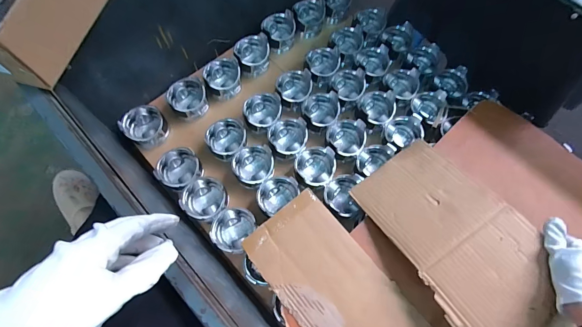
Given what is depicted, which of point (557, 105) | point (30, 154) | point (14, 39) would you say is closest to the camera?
point (14, 39)

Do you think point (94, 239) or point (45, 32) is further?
point (45, 32)

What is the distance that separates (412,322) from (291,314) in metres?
0.205

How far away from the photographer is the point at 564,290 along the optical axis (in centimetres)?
42.7

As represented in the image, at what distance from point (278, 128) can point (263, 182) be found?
0.429 ft

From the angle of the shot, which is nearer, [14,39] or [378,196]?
[14,39]

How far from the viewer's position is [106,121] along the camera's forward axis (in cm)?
70.4

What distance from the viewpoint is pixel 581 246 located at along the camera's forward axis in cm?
45.4

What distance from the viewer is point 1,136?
1095mm

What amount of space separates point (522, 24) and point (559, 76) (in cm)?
13.4

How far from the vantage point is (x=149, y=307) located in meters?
0.355

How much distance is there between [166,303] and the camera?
1.163ft

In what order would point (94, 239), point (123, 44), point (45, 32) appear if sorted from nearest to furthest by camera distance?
point (94, 239) < point (45, 32) < point (123, 44)

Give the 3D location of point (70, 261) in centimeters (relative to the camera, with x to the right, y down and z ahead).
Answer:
(-15.6, 6.9, 22.0)

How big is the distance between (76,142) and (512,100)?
2.815 feet

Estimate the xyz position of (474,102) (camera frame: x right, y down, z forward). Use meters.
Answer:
(0.438, -0.145, 0.742)

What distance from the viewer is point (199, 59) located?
30.96 inches

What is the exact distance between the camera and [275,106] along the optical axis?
0.735 m

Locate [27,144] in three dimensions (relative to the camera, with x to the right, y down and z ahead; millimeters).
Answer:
(-948, -70, 1117)

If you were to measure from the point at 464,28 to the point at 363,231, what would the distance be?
508mm

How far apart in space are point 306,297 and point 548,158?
0.577m

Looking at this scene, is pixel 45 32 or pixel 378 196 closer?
pixel 45 32

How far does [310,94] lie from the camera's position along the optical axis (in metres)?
0.722
